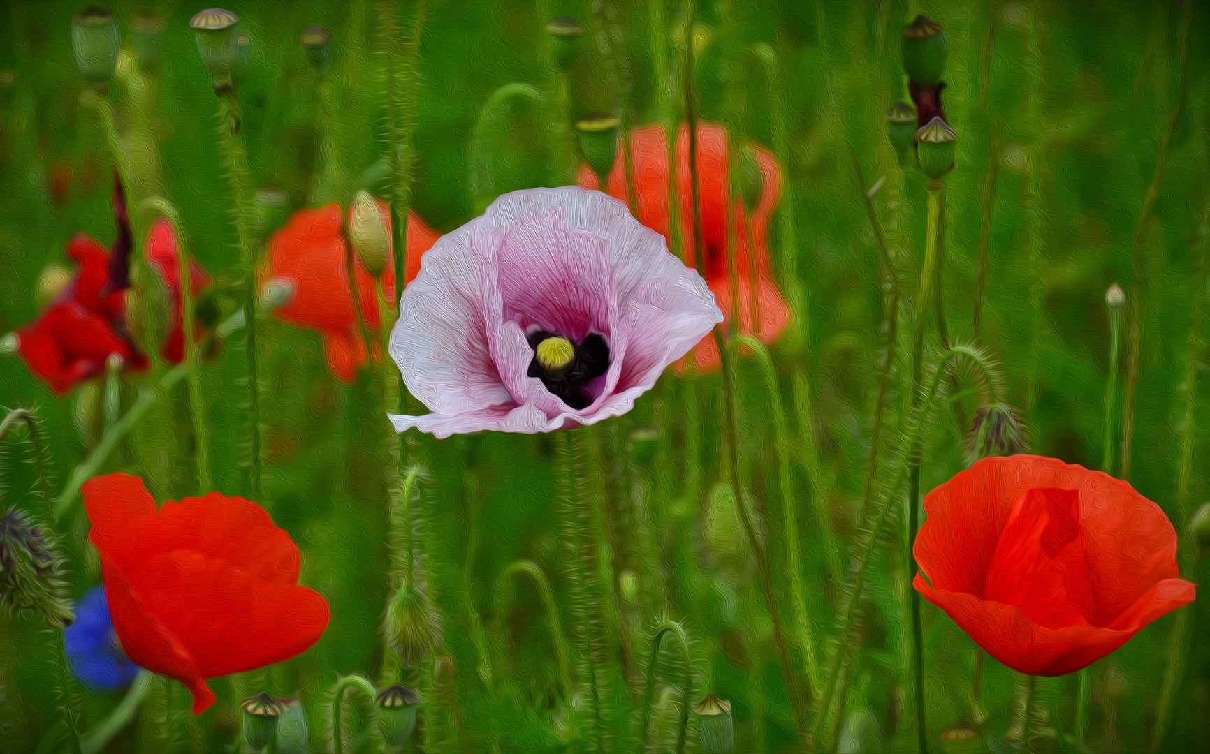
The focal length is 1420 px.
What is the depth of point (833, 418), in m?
0.48
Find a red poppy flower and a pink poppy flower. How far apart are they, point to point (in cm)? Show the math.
Red poppy flower: pixel (1047, 562), depth ≈ 33.0 cm
Pink poppy flower: pixel (543, 317), depth ≈ 37.7 cm
Gap in the image plane ≈ 13.3 cm
Depth gap = 37.7 - 33.0 = 4.7 cm
Total distance = sqrt(gap in the image plane^2 + depth gap^2) = sqrt(13.3^2 + 4.7^2) = 14.1 cm
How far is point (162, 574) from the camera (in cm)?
34.3
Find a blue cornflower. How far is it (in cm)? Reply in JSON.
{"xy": [97, 646], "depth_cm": 42.1}
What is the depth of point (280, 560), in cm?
34.9
